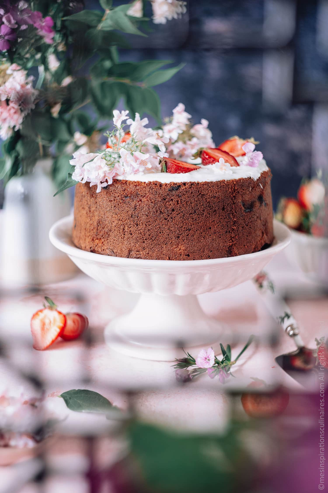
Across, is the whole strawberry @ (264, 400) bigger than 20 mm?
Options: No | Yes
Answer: Yes
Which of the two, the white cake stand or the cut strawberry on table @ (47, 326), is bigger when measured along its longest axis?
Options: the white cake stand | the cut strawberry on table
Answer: the white cake stand
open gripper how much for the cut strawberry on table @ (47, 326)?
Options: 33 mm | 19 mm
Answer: 33 mm
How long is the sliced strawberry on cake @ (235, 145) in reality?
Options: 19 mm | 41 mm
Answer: 41 mm
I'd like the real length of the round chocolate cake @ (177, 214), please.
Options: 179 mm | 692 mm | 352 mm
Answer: 179 mm
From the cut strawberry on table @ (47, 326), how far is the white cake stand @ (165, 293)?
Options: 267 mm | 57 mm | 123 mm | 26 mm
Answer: 123 mm
